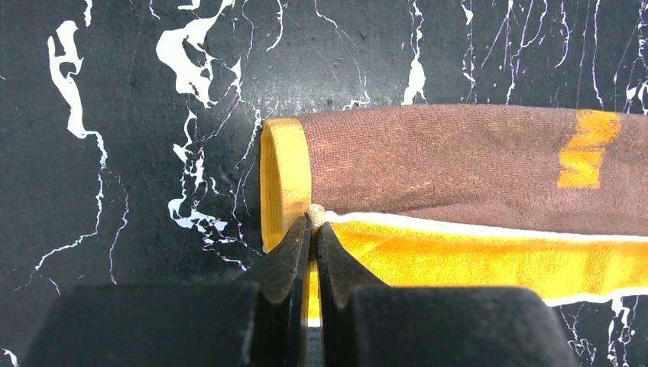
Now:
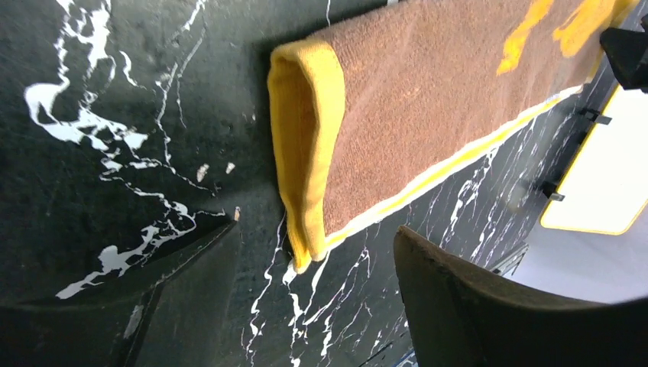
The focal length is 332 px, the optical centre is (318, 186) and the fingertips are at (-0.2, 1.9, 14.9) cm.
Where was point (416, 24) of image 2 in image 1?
[413, 122]
